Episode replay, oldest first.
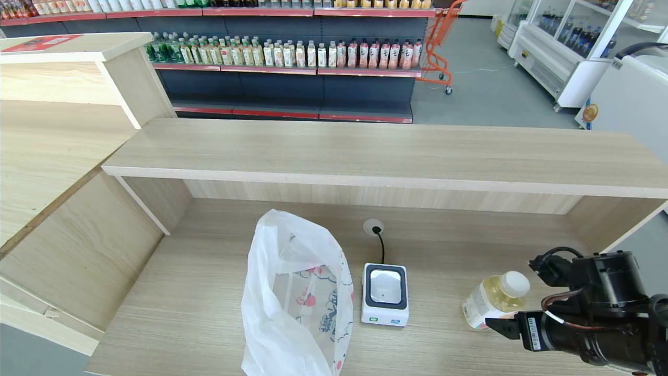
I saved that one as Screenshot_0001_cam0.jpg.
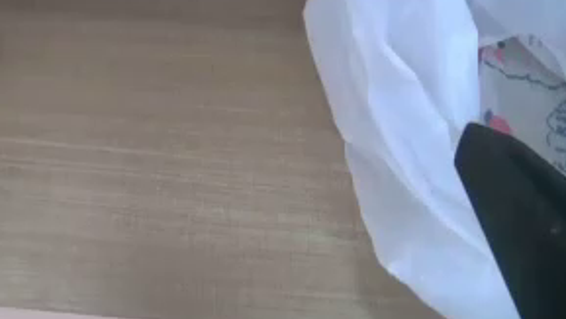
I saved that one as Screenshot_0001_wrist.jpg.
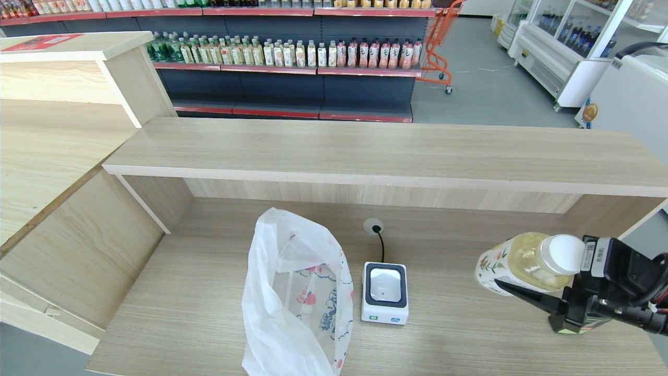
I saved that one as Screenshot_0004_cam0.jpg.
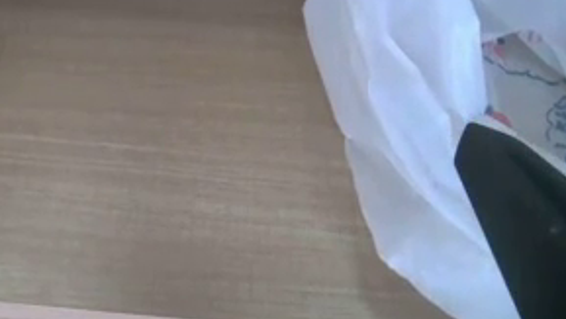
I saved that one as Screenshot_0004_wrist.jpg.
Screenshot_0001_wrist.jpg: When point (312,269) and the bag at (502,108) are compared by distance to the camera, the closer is point (312,269).
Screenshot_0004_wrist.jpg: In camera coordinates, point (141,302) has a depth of 0.398 m.
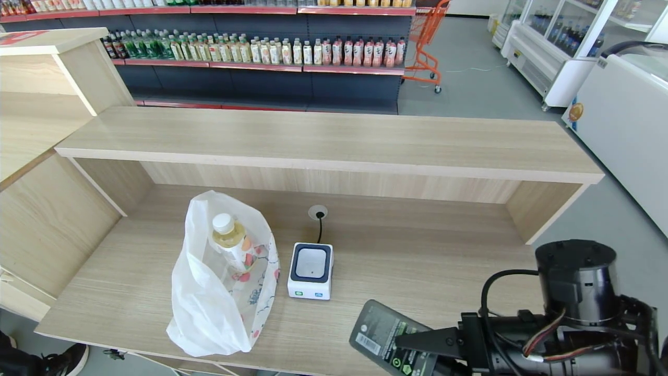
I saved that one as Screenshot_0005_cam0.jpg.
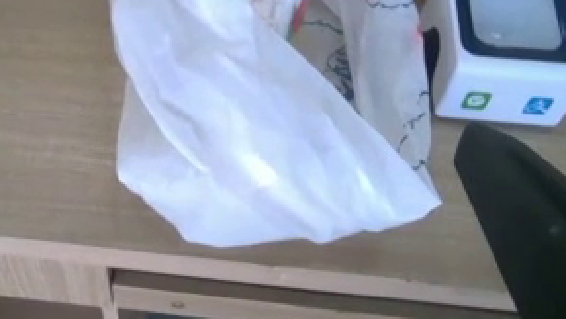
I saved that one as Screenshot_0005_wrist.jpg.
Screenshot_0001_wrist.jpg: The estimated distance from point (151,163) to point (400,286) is 0.185 m.
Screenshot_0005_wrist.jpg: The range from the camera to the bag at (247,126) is 0.398 m.
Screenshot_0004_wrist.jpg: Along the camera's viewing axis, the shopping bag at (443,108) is 0.413 m out.
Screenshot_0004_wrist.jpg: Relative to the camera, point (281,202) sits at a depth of 0.460 m.
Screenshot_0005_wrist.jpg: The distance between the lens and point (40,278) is 0.497 m.
